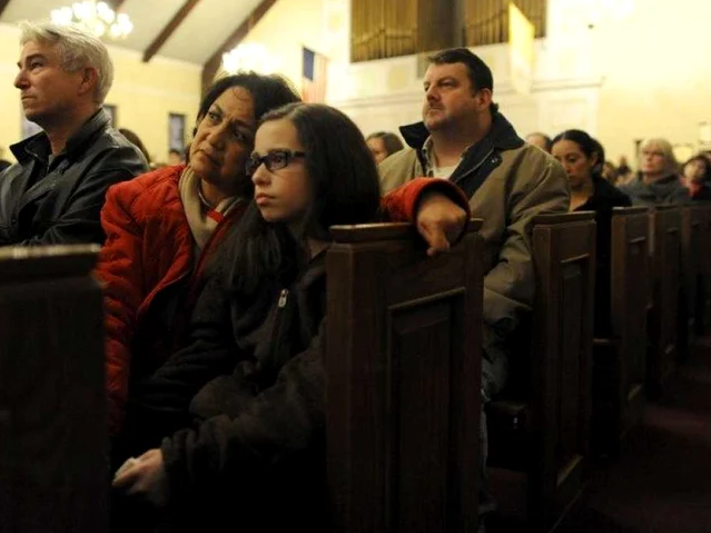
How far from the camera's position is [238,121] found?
1701 millimetres

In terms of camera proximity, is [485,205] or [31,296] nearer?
[31,296]

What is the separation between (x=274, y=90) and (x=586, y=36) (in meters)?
9.50

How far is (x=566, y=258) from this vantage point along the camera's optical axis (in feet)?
7.36

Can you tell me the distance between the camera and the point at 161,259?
1648 millimetres

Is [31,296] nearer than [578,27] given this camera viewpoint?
Yes

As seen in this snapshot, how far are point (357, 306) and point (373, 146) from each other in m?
3.32

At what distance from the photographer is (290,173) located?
144 cm

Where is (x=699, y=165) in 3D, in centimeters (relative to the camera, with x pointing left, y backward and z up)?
(-286, -708, 84)

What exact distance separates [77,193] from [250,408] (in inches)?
38.9

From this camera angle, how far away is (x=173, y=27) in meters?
13.0

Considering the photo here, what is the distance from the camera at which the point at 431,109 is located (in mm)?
2535

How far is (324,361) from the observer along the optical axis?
1.25 m

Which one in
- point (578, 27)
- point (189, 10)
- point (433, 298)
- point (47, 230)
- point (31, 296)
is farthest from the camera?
point (189, 10)

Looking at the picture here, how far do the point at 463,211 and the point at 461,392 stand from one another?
1.09 feet

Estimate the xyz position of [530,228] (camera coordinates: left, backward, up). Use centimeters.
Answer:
(-45, -221, 10)

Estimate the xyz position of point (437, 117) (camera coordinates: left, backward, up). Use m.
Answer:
(-0.24, -2.52, 0.44)

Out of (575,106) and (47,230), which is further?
(575,106)

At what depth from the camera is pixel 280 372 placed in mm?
1333

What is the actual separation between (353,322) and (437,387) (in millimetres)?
330

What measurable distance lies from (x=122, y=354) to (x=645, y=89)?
1021 cm

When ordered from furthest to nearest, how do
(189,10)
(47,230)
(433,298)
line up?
1. (189,10)
2. (47,230)
3. (433,298)

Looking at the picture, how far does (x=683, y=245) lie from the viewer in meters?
4.23
